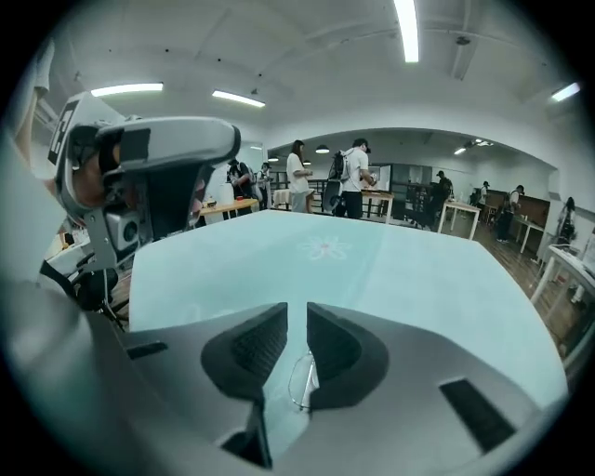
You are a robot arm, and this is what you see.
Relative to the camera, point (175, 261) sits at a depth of 33.1 cm.
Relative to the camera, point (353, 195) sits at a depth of 176.6 cm.
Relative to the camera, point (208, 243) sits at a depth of 45.4 cm.
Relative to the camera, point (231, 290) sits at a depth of 23.8 cm.
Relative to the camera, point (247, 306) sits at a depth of 20.5 cm.
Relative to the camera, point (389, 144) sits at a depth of 430.1 cm.
